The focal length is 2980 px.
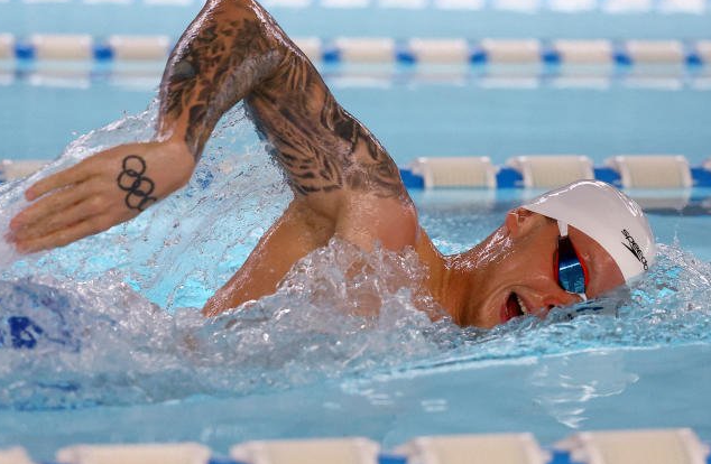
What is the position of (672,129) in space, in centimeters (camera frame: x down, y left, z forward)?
(-41, -125, 1176)

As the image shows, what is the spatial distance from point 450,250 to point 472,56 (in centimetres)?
675

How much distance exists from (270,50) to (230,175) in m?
1.13

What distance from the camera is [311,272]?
16.7ft

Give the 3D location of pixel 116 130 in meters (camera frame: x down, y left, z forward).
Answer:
(-0.16, 0.38, 4.72)

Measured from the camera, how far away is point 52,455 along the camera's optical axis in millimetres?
4302

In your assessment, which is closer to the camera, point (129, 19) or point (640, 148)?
point (640, 148)

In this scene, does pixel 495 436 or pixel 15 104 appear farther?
pixel 15 104

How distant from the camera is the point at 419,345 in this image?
5240 mm

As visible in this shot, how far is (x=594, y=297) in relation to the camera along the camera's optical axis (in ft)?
17.4

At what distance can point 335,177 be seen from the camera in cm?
503

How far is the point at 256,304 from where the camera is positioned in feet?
16.8

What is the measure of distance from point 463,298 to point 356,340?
0.26 metres

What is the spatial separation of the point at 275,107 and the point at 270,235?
50cm

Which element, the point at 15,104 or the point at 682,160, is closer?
the point at 682,160

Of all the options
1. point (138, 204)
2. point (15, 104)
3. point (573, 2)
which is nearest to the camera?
point (138, 204)

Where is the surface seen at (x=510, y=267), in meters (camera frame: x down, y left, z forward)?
(0.06, -0.27, 5.23)

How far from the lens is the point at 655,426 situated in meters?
4.93

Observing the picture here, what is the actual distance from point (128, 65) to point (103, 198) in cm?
981

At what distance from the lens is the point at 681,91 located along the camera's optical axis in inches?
536

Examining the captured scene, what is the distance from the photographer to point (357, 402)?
16.1ft

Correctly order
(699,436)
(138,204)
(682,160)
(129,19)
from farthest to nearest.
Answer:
(129,19) → (682,160) → (699,436) → (138,204)

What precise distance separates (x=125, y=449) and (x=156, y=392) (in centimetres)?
72
